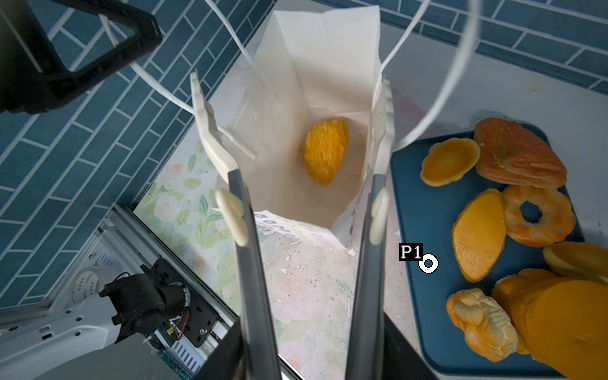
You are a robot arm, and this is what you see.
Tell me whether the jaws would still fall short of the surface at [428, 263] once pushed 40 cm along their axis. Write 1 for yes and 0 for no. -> 0
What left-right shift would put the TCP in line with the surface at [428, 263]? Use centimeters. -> right by 21.6 cm
